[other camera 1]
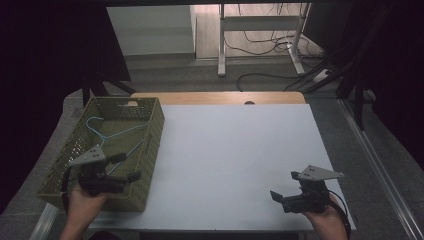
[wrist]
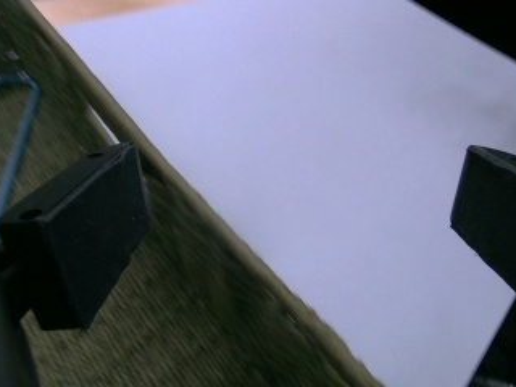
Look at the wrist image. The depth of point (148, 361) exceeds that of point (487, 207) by 0.127 m.
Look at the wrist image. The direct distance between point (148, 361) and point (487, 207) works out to 0.196 m.
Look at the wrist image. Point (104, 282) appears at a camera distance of 0.075 m.
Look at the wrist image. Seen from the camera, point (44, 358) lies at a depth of 0.199 m.
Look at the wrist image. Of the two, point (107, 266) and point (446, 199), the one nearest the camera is point (107, 266).
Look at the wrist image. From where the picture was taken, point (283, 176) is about 0.312 m away.
